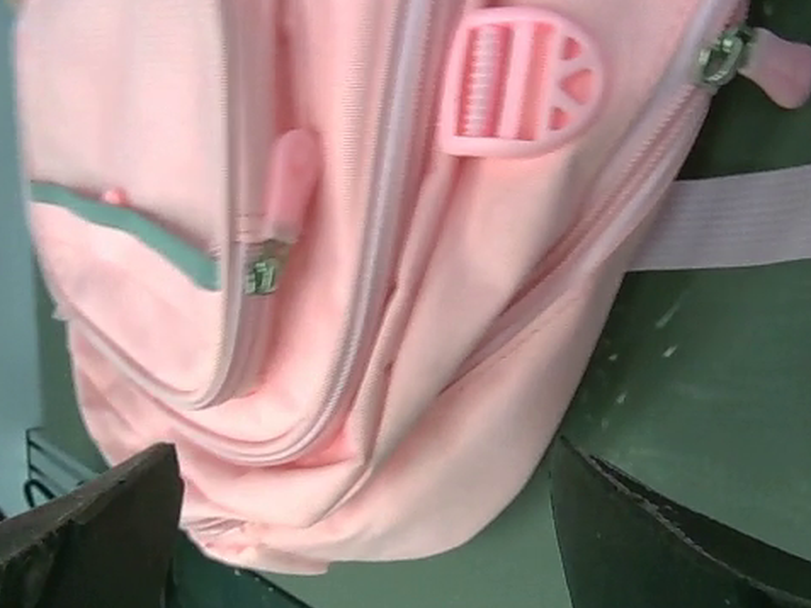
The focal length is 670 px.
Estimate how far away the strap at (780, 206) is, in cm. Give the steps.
Actual span ≈ 2.4 cm
Edge pixels: (777, 172), (786, 260)
Apparent span = √((786 - 777)² + (260 - 172)²) = 88 px
Distance = focal length × actual span / apparent span = 670 × 2.4 / 88 = 18.3 cm
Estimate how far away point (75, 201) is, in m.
0.29
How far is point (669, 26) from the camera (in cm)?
14.5
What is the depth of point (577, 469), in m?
0.13
